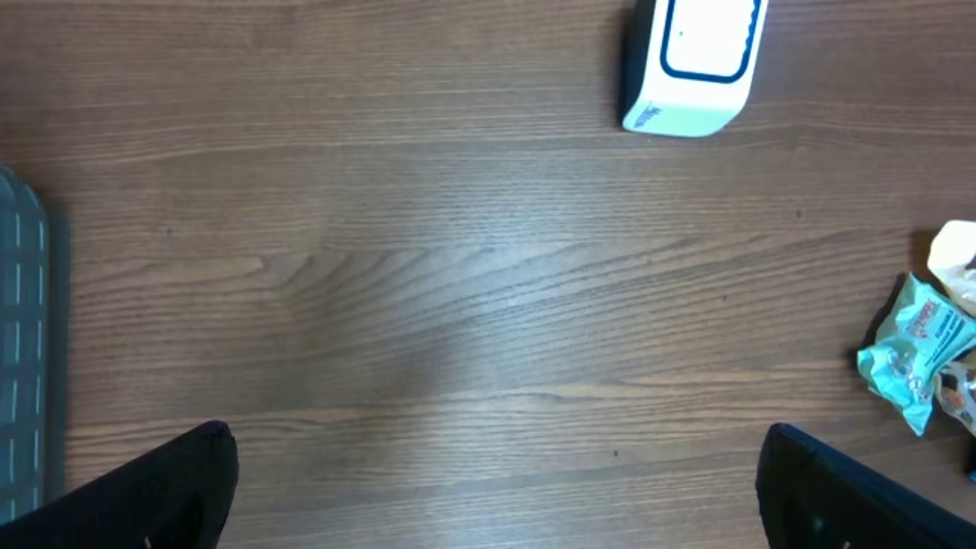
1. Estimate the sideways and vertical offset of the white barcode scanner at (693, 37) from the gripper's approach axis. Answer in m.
right 0.154 metres; up 0.071 metres
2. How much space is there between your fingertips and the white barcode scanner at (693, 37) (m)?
0.386 metres
